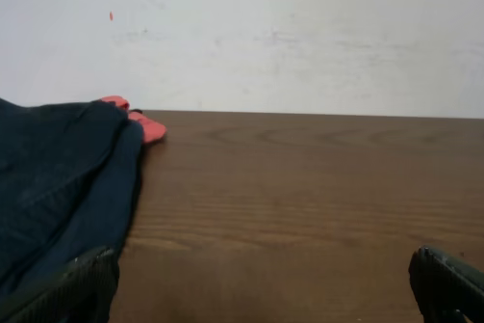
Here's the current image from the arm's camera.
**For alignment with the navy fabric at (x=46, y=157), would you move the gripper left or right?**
left

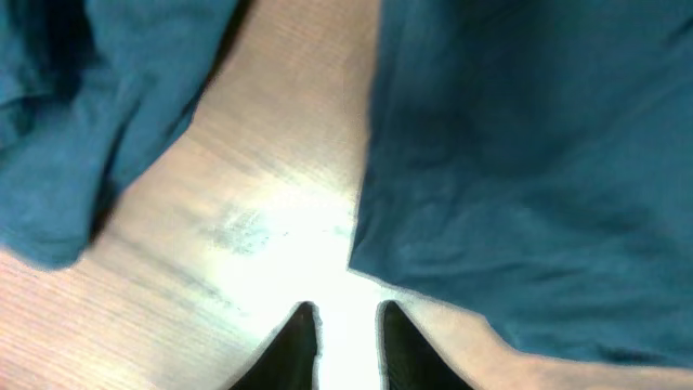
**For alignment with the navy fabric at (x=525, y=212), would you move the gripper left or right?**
right

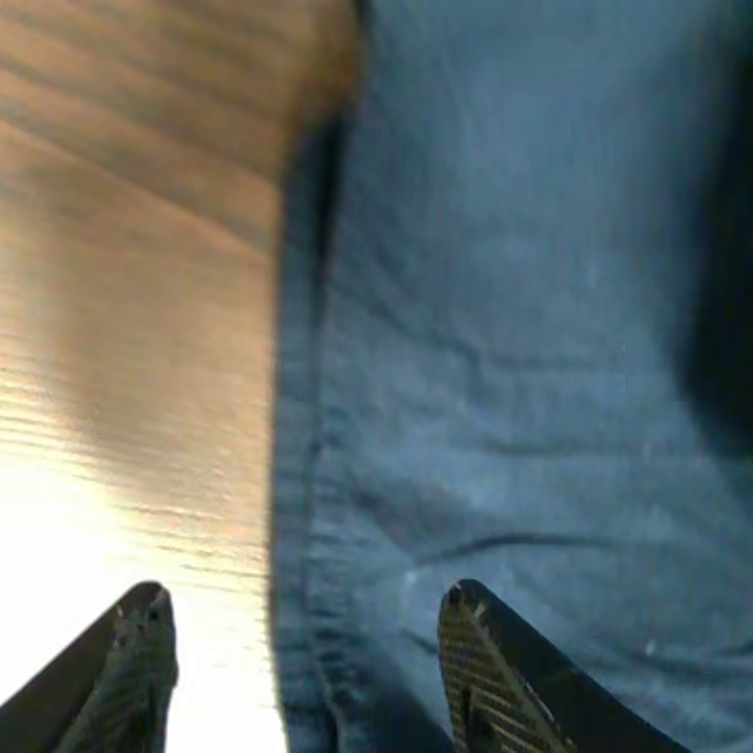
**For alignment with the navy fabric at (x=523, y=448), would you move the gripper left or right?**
right

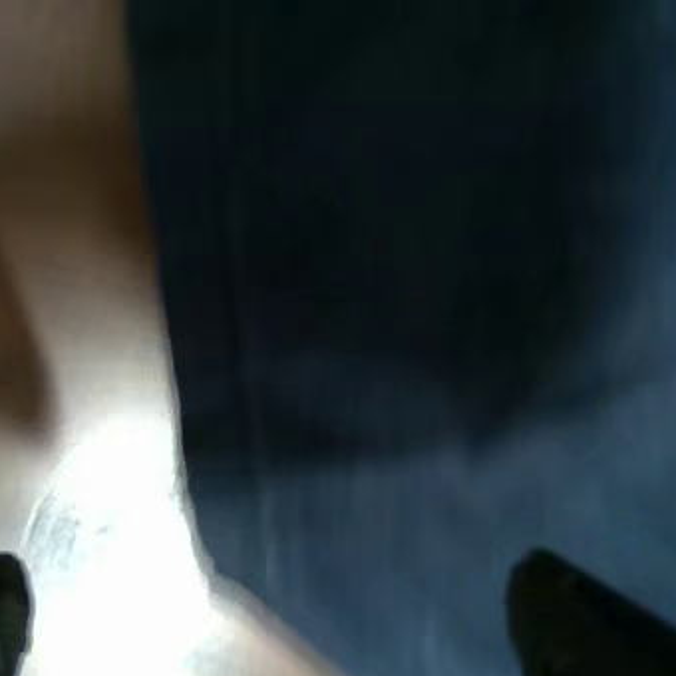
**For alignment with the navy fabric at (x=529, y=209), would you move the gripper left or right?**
right

